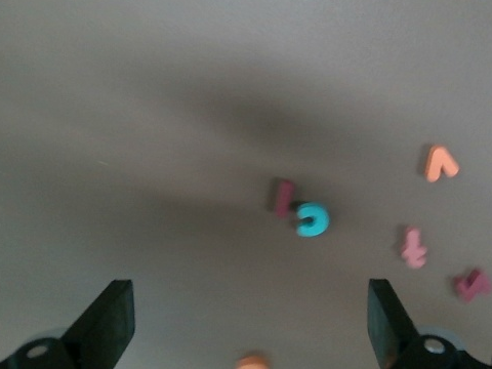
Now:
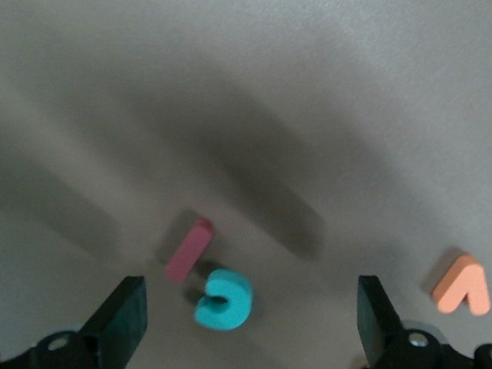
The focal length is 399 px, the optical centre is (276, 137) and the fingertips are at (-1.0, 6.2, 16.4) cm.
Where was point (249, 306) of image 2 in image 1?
[328, 218]
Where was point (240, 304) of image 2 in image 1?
[322, 219]
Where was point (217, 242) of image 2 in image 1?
[297, 189]
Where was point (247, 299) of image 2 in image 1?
[323, 213]
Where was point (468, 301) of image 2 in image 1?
[444, 169]
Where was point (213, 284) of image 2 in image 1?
[302, 211]
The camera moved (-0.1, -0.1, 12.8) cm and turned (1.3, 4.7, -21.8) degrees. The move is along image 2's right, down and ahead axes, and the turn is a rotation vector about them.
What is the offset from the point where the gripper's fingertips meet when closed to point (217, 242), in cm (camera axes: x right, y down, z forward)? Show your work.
Same point in image 1: (297, 189)
Lens distortion: small
Corrected for the turn = (297, 189) rotated by (-1.3, -4.7, 21.8) degrees = (242, 196)
Disparity in y = 196 - 242 = -46 px
Pixels from centre = 196 - 137 = 59 px
Depth = (focal length * move down - pixels from centre * move ahead) / disparity = (399 * (-0.1) - 59 * 12.8) / (-46) = (-39.9 - 755.2) / (-46) = -795.1 / (-46) = 17.3 cm
Right of the camera = (x - centre x) * depth / focal length = (217 - 276) * 17.3 / 399 = -2.6 cm
Down from the camera = (y - centre y) * depth / focal length = (242 - 137) * 17.3 / 399 = 4.6 cm
From the fingertips = (right, down, depth) - fingertips = (-2.6, 4.6, 17.3) - (-1.0, 6.2, 16.4) = (-1.6, -1.6, 0.9) cm
Between the fingers? maybe
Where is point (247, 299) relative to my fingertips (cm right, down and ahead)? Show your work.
Same point in image 1: (323, 213)
Lens distortion: small
Corrected for the turn = (323, 213) rotated by (-1.3, -4.7, 21.8) degrees = (258, 228)
Disparity in y = 228 - 299 = -71 px
Pixels from centre = 228 - 137 = 91 px
Depth = (focal length * move down - pixels from centre * move ahead) / disparity = (399 * (-0.1) - 91 * 12.8) / (-71) = (-39.9 - 1164.8) / (-71) = -1204.7 / (-71) = 17.0 cm
Right of the camera = (x - centre x) * depth / focal length = (247 - 276) * 17.0 / 399 = -1.2 cm
Down from the camera = (y - centre y) * depth / focal length = (299 - 137) * 17.0 / 399 = 6.9 cm
From the fingertips = (right, down, depth) - fingertips = (-1.2, 6.9, 17.0) - (-1.0, 6.2, 16.4) = (-0.2, 0.7, 0.6) cm
Between the fingers? yes
